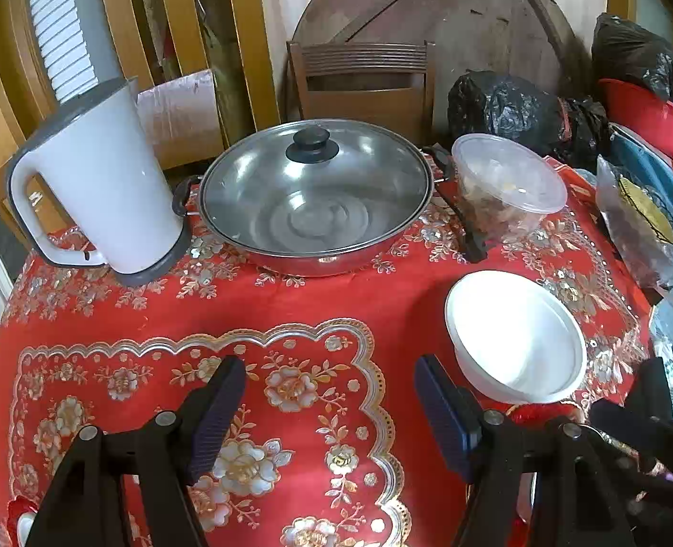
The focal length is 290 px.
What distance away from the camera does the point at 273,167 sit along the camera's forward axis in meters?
0.385

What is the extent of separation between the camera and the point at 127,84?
199mm

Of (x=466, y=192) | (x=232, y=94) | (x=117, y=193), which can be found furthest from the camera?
(x=232, y=94)

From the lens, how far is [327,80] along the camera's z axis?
64.4cm

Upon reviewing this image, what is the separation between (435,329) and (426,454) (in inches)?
4.95

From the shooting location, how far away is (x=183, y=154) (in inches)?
29.21

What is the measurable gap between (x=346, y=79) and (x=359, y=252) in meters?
0.636

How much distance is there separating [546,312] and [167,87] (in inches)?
37.10

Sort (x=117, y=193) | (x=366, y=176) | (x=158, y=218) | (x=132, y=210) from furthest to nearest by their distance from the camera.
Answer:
(x=366, y=176) → (x=158, y=218) → (x=132, y=210) → (x=117, y=193)

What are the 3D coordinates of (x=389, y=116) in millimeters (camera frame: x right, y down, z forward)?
(150, -437, 728)

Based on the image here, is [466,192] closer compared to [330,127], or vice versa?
[466,192]

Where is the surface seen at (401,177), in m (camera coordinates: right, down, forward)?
(0.080, -0.117, 0.342)

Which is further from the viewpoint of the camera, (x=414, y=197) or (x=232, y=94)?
(x=232, y=94)

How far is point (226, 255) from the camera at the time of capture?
35.4cm

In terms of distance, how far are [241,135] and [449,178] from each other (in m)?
0.800

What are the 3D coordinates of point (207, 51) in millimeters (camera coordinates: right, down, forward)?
(-351, -618, 583)

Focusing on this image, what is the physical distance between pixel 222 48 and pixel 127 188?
74.9cm

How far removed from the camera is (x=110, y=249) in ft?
0.926

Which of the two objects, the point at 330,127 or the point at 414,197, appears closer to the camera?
the point at 414,197

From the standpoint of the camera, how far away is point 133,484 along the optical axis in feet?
0.598

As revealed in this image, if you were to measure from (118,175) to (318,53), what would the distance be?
59.3cm

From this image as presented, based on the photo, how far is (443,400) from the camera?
0.273 ft

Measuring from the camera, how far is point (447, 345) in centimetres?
27.4
